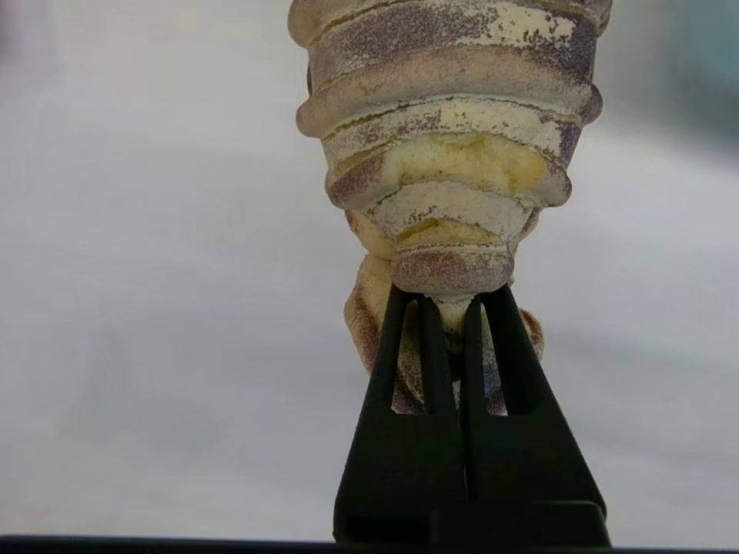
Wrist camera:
From the viewpoint of this photo, the spot at (570, 245) is 10 in away.
In camera coordinates, the spot at (221, 518) has a depth of 12 in.
The vector from the spot at (686, 207) to the spot at (221, 518) has a length of 12 in.
